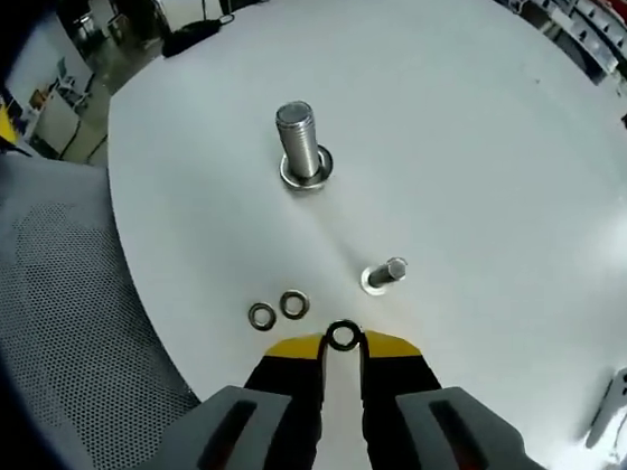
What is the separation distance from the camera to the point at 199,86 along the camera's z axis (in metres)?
0.218

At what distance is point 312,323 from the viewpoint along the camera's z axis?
14.4cm

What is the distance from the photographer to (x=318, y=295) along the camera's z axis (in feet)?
0.488

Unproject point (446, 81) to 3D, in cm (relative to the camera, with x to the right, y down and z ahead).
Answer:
(14.1, -16.9, 18.9)

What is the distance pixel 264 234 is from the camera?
16.2 cm

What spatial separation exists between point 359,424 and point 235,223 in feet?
0.558

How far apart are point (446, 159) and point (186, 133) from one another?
0.242m

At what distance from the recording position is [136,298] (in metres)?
0.169

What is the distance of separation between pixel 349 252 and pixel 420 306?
0.060 metres

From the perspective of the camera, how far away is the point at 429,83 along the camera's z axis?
0.189 metres

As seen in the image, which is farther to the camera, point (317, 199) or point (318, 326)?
point (317, 199)

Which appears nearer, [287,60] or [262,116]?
[262,116]

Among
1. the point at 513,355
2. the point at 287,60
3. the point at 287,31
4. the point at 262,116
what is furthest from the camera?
the point at 287,31

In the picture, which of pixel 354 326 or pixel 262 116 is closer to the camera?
pixel 354 326

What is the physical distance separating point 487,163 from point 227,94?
262 mm

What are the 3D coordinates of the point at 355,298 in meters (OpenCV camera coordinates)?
(0.026, 0.040, 0.146)

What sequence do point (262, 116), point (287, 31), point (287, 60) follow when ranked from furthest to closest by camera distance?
point (287, 31)
point (287, 60)
point (262, 116)

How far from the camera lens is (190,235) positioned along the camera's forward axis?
16.8 centimetres

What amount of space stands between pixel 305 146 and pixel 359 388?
154mm

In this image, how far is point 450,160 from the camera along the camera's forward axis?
16.4cm

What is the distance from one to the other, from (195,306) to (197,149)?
136 mm

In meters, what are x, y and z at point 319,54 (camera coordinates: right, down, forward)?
(0.002, -0.204, 0.212)

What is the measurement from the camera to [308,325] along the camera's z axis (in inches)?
5.69
